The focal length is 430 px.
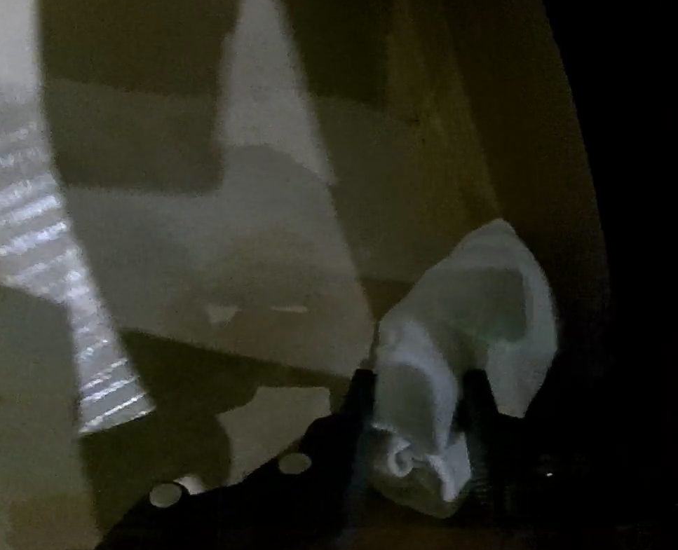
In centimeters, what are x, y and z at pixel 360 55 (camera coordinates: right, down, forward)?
(0.6, -9.0, 16.2)

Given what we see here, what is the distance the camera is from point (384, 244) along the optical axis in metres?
0.167

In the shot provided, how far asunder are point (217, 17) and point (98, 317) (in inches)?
3.96

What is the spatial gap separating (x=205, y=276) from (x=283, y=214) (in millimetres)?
34

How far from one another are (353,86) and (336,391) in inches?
4.57

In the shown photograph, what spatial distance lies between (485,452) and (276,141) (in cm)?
11.2

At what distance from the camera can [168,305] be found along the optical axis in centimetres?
11.8

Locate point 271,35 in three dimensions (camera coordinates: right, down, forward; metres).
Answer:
(-0.027, -0.085, 0.137)

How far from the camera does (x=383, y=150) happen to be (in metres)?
0.169

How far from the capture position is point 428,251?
7.15 inches

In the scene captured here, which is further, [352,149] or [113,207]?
[352,149]

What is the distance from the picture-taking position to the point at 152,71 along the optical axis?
4.42 inches

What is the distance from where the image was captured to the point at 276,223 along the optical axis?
0.139 metres

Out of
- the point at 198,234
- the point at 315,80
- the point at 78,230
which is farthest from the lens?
the point at 315,80

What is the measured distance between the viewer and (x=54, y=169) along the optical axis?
0.097 meters

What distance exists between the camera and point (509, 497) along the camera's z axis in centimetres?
6.9

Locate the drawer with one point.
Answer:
(482, 97)

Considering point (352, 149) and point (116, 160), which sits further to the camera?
point (352, 149)
